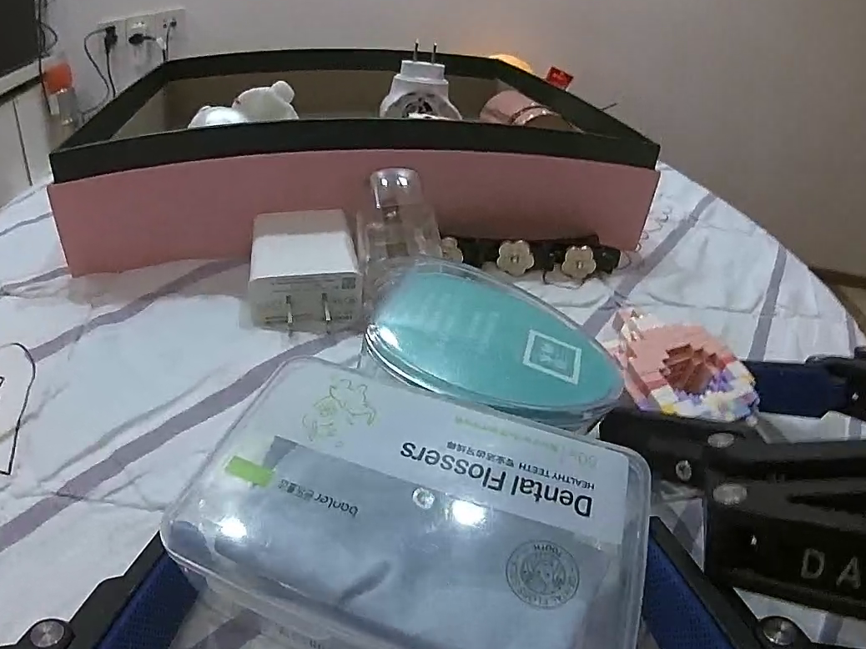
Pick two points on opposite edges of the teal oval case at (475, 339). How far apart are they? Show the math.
Physical size ≈ 7.0 cm
Opposite edges: (377, 301), (618, 395)
Apparent size = √((618 − 377)² + (395 − 301)²) = 259 px
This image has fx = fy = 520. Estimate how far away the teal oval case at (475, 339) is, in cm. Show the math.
Depth = focal length × physical size / apparent size = 520 × 7.0 / 259 = 14.1 cm
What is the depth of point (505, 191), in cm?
21.5
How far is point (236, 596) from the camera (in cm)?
8.8
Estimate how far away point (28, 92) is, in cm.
83.9
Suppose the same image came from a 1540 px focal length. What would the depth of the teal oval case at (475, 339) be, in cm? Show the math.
Depth = focal length × physical size / apparent size = 1540 × 7.0 / 259 = 41.6 cm
